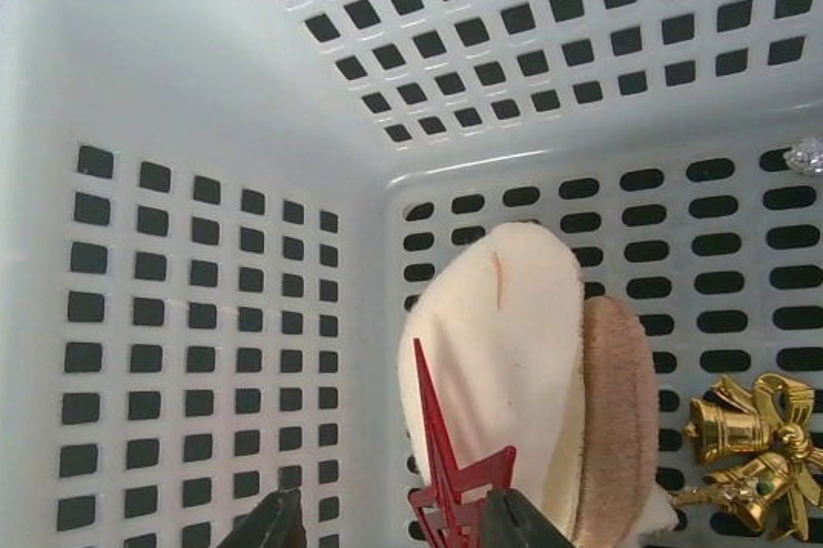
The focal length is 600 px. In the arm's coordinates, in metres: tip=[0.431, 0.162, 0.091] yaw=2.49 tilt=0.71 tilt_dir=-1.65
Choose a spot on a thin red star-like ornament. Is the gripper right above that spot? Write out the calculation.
Thin red star-like ornament: pixel (449, 505)
Where the gripper would land: (462, 489)
Offset right in the picture ≈ -0.005 m
Offset up in the picture ≈ -0.005 m
Picture right, in the arm's axes = (cos(yaw), sin(yaw)) = (cos(2.49), sin(2.49)) = (-0.795, 0.606)
Picture up, in the arm's axes = (-sin(yaw), cos(yaw)) = (-0.606, -0.795)
Move = offset right × picture right + offset up × picture up = -0.005 × (-0.795, 0.606) + (-0.005) × (-0.606, -0.795) = (0.007, 0.001) m
Goal = tip + move = (0.431, 0.162) + (0.007, 0.001) = (0.438, 0.163) m
Distance to move = √(0.007² + 0.001²) = 0.007 m
Lined up (within 0.02 m)? 0.007 < 0.02, so yes
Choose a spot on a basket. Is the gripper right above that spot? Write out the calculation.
Basket: pixel (240, 145)
Where the gripper would land: (462, 489)
Offset right in the picture ≈ -0.053 m
Offset up in the picture ≈ 0.083 m
Picture right, in the arm's axes = (cos(yaw), sin(yaw)) = (cos(2.49), sin(2.49)) = (-0.795, 0.606)
Picture up, in the arm's axes = (-sin(yaw), cos(yaw)) = (-0.606, -0.795)
Move = offset right × picture right + offset up × picture up = -0.053 × (-0.795, 0.606) + 0.083 × (-0.606, -0.795) = (-0.008, -0.098) m
Goal = tip + move = (0.431, 0.162) + (-0.008, -0.098) = (0.423, 0.064) m
Distance to move = √((-0.008)² + (-0.098)²) = 0.098 m
Lined up (within 0.02 m)? 0.098 ≥ 0.02, so no
